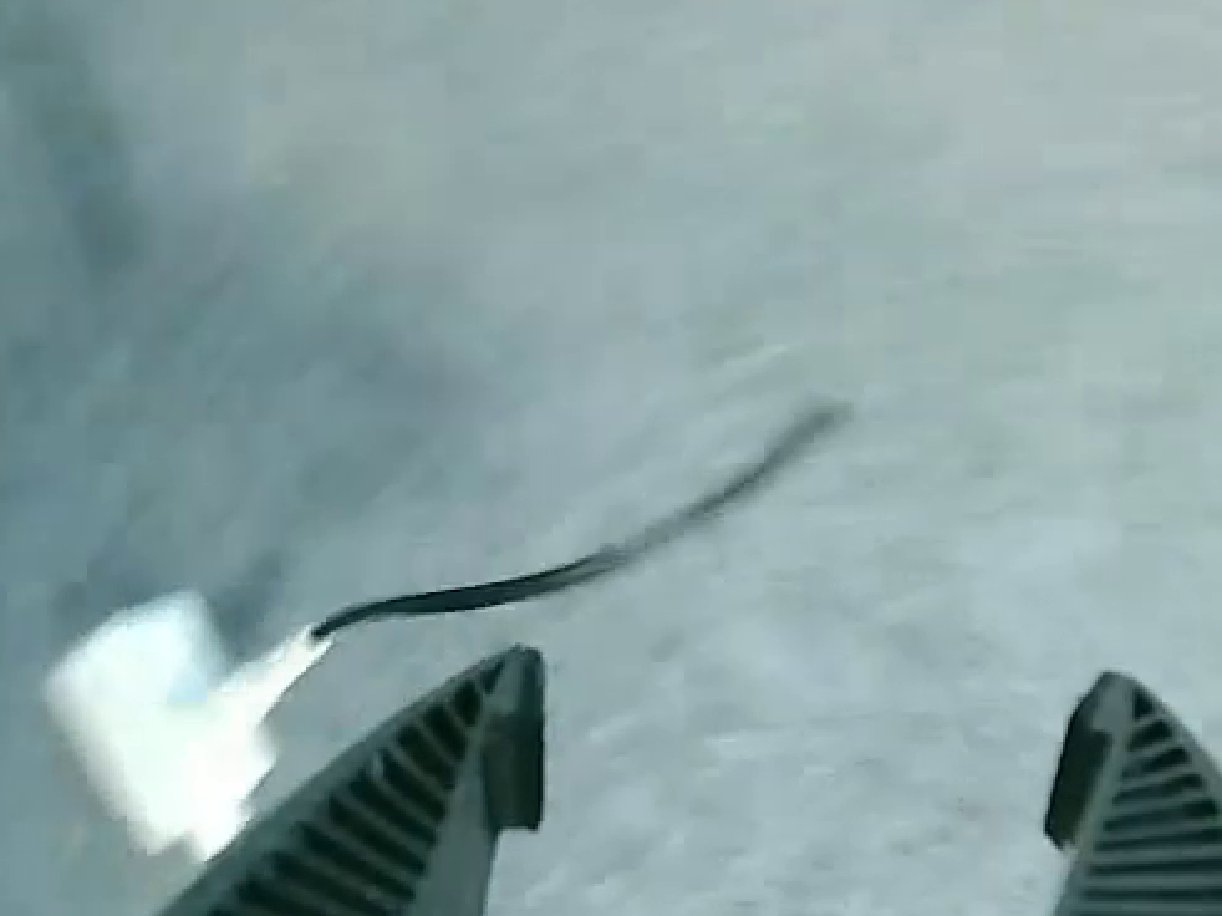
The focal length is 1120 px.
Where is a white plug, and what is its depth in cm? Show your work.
Pixel: (160, 713)
Opposite edges: (58, 667), (272, 763)
Span in pixels = sqrt((272 - 58)^2 + (763 - 667)^2) = 235 px
Physical span: about 5.7 cm
Distance from the camera = focal length * physical span / span in pixels = 1120 * 5.7 / 235 = 27.2 cm
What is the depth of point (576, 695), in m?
0.298
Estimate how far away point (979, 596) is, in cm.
32.4
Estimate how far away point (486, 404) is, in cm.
31.3
